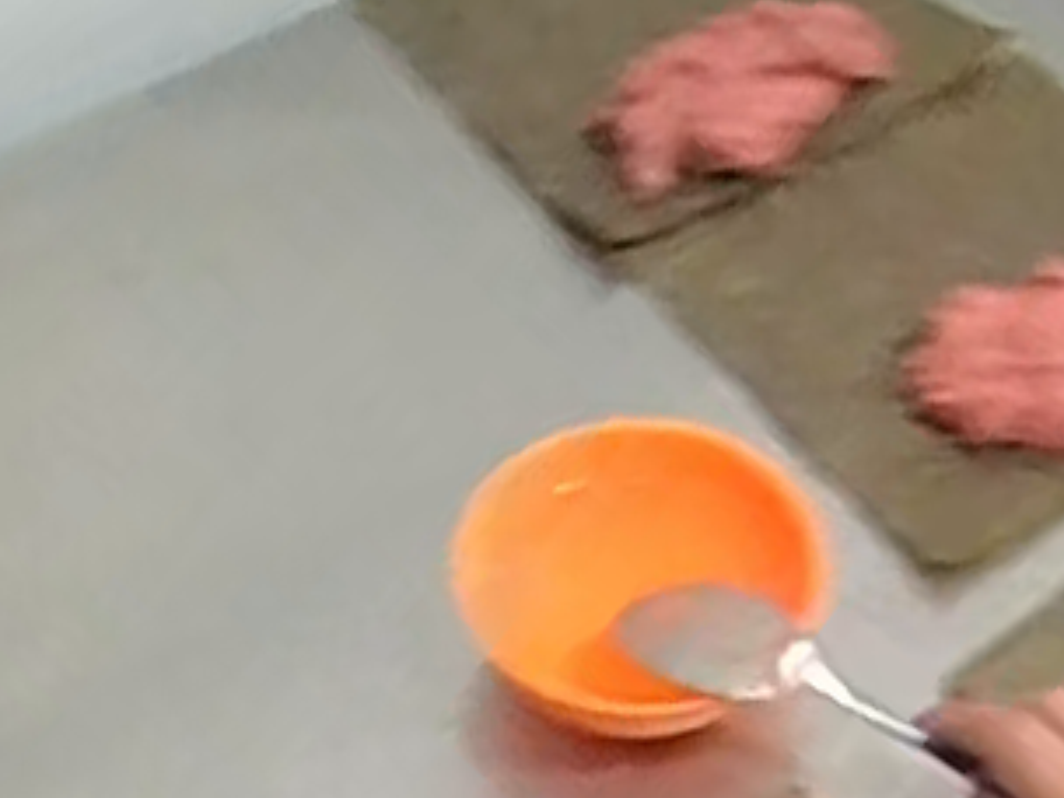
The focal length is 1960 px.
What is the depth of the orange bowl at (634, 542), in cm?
59.4
